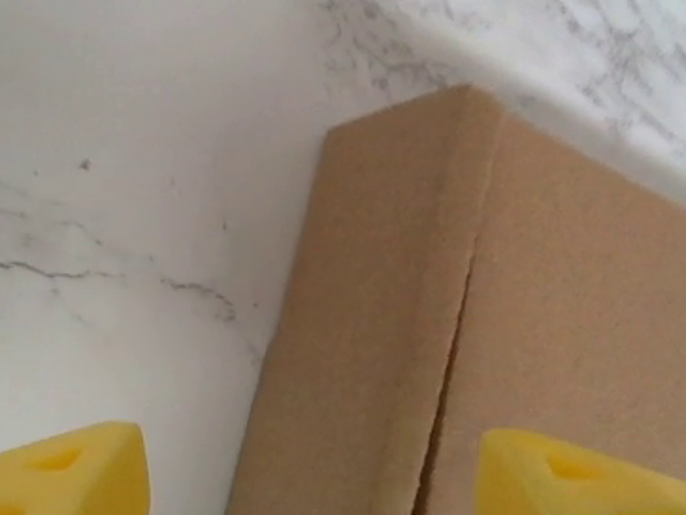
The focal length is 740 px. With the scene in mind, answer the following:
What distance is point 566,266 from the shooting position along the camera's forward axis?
14.0 centimetres

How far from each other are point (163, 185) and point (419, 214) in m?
0.054

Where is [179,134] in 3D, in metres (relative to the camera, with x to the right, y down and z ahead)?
(-0.034, -0.026, 0.151)

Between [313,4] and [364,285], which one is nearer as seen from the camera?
[364,285]

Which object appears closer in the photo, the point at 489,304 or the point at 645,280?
the point at 489,304

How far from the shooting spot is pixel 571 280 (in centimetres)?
14.1

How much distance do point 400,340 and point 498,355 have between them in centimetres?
1.8

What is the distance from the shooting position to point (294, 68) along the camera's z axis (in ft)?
0.545

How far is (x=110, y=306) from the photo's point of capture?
0.144 m

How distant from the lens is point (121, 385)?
0.145 metres

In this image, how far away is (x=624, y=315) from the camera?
0.150 metres

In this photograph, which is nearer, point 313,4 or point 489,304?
point 489,304

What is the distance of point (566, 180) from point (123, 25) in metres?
0.092

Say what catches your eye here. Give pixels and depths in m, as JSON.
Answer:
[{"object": "box", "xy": [613, 408], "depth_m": 0.147}]

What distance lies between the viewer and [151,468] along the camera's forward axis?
14.8 cm

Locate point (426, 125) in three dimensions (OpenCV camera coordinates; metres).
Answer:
(0.015, -0.025, 0.138)

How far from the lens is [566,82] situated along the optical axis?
0.215 meters

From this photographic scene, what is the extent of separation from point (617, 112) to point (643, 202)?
83 mm
